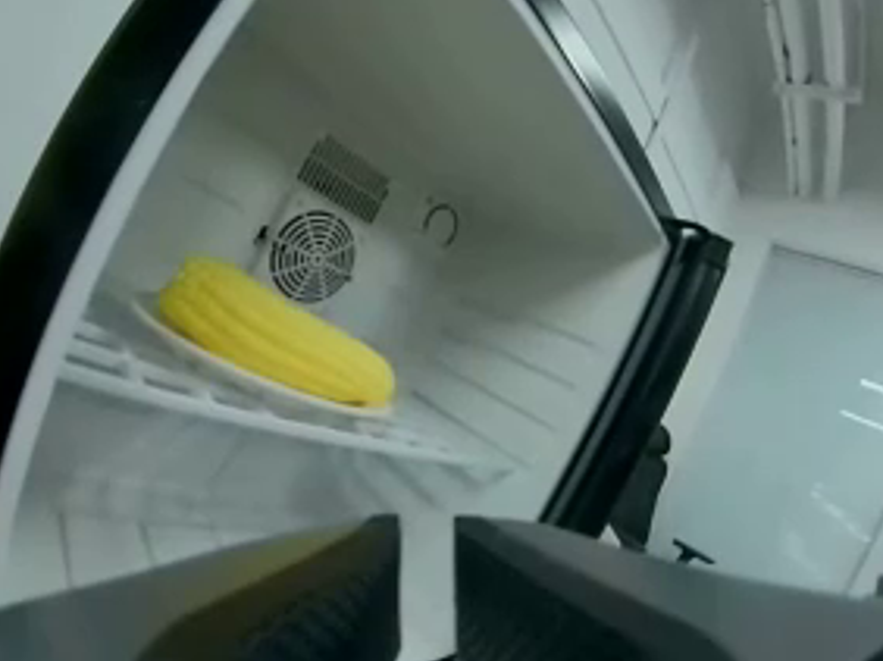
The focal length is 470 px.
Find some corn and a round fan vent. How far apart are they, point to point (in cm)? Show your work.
Corn: at (230, 314), depth ~ 24.6 cm
Round fan vent: at (314, 258), depth ~ 40.3 cm
Offset in the image plane ~ 4.2 cm
Depth offset = 40.3 - 24.6 = 15.7 cm
Distance = sqrt(offset in the image plane**2 + depth offset**2) = sqrt(4.2**2 + 15.7**2) = 16.3 cm
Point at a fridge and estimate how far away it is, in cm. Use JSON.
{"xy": [349, 95], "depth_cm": 37.7}
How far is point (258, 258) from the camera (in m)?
0.374
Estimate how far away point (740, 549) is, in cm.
212.8
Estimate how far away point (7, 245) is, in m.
0.109
